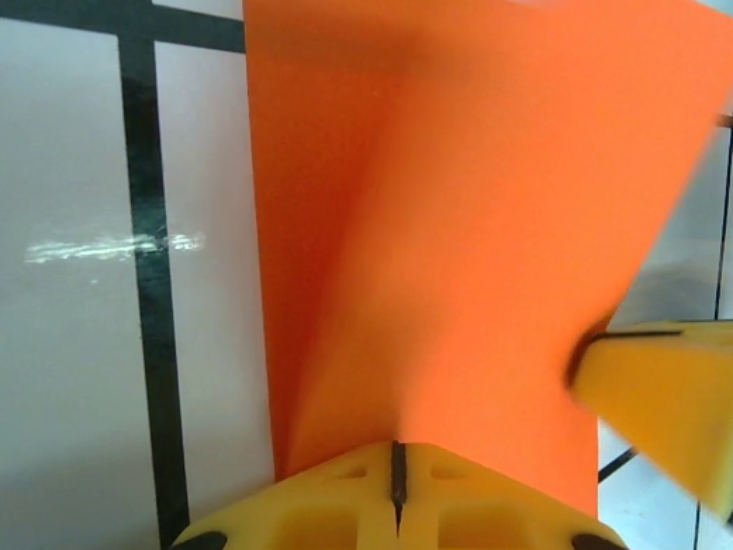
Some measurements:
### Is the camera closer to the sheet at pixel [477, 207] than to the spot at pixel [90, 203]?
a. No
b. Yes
a.

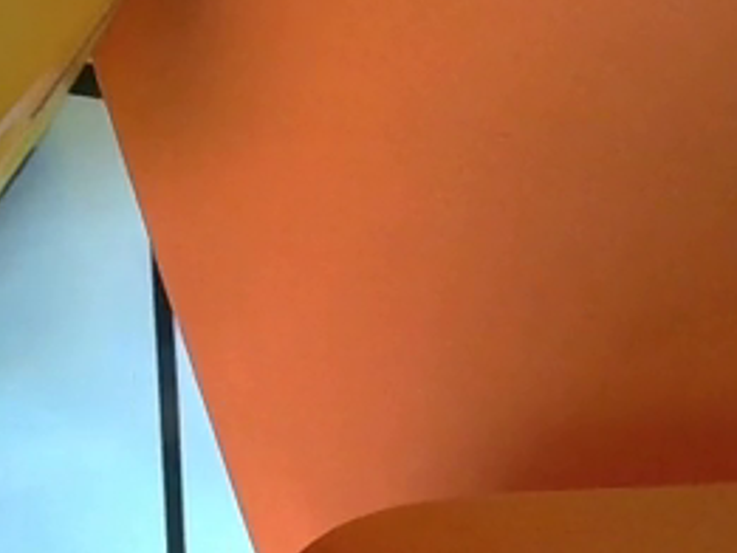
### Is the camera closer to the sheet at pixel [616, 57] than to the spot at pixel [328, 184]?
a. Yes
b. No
a.

